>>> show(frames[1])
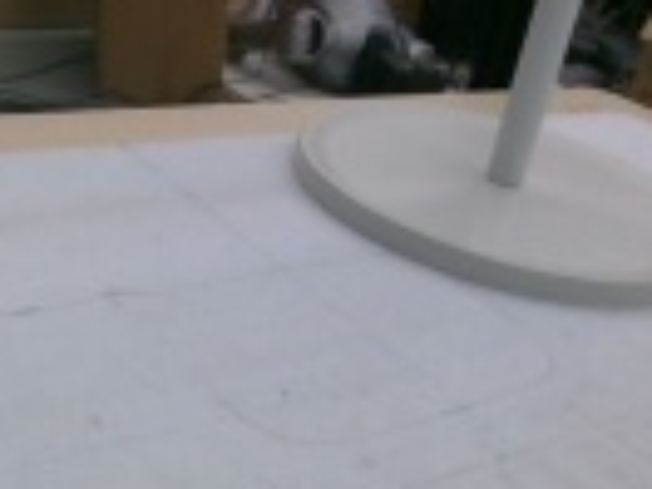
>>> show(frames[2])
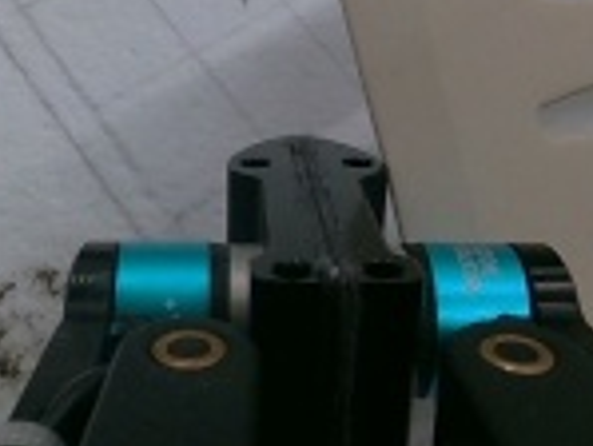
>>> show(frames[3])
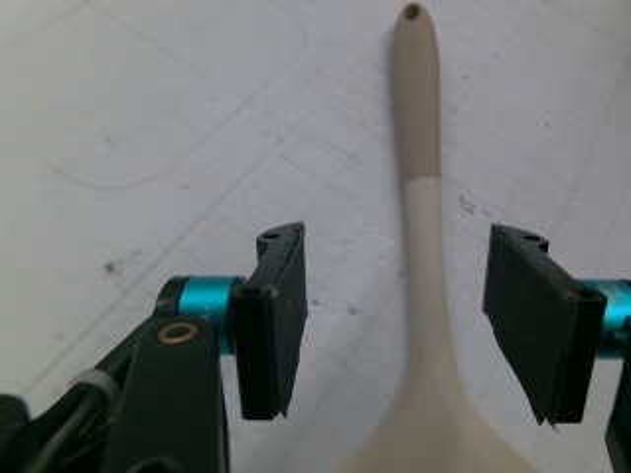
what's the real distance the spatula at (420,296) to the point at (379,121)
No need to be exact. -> About 3 inches, straight-line.
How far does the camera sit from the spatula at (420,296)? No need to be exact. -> The depth is 6 inches.
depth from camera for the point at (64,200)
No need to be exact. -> Depth: 7 inches.
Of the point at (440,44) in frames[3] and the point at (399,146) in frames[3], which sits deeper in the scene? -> The point at (440,44) in frames[3] is the farther one.
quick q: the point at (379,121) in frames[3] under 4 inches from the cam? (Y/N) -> N
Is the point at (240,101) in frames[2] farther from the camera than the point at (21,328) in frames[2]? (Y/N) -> Y
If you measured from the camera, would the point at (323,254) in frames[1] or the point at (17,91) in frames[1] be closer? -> That would be the point at (323,254) in frames[1].
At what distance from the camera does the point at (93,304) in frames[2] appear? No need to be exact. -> Somewhere near 3 inches.
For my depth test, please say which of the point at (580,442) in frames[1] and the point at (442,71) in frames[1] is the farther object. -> the point at (442,71) in frames[1]
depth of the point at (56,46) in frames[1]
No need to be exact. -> Around 106 inches.
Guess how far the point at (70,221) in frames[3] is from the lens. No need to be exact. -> Its depth is about 7 inches.
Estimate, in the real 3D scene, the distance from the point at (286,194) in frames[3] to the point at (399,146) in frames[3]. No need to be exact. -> That's roughly 2 inches.
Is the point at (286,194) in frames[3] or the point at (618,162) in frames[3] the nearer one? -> That would be the point at (286,194) in frames[3].
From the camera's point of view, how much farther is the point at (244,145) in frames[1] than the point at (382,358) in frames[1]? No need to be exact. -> The point at (244,145) in frames[1] sits 6 inches further back.
